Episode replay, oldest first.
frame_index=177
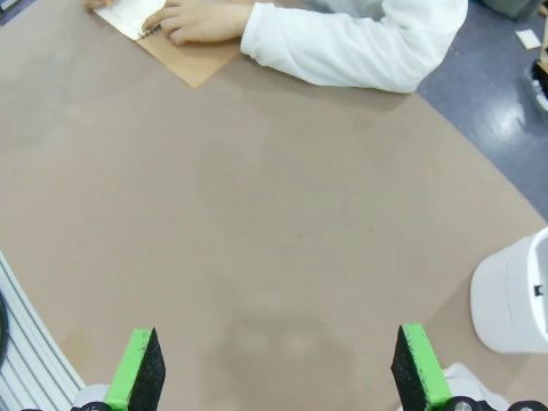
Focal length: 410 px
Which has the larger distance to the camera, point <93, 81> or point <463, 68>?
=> Point <463, 68> is further.
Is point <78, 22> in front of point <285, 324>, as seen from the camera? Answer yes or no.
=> no
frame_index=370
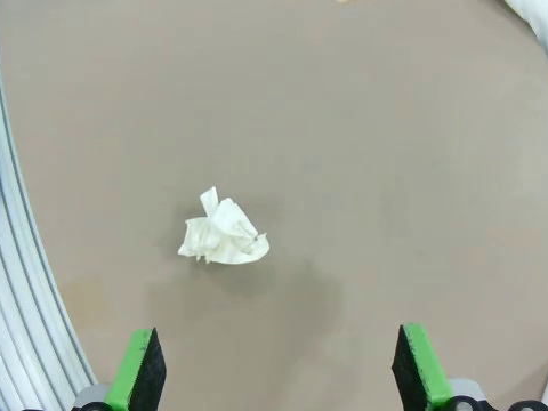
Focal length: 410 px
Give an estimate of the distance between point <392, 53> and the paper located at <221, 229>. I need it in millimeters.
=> Roughly 244 millimetres.
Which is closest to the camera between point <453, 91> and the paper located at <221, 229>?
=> That would be the paper located at <221, 229>.
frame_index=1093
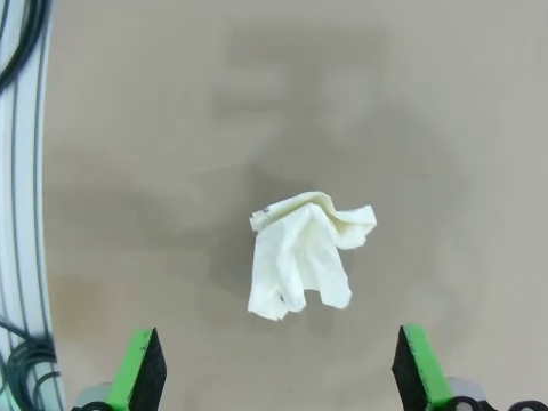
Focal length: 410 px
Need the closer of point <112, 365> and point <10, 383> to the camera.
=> That would be point <112, 365>.
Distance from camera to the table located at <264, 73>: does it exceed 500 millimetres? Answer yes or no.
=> no
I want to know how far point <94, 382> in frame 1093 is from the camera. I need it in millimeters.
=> Depth: 242 millimetres.
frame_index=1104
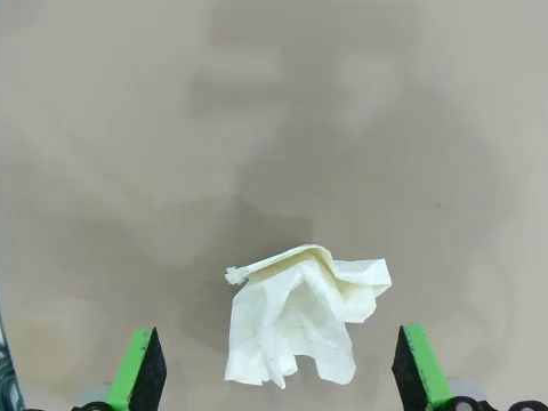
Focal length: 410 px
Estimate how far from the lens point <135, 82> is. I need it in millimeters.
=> 152 millimetres.
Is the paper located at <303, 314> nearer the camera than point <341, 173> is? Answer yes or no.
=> yes
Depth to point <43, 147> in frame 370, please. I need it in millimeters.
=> I'd say 346 millimetres.
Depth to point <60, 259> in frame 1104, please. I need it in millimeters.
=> 173 millimetres, roughly.
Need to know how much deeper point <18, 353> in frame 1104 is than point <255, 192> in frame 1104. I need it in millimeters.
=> 29 millimetres farther.
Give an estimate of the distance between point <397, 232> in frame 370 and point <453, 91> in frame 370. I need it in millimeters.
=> That's roughly 162 millimetres.
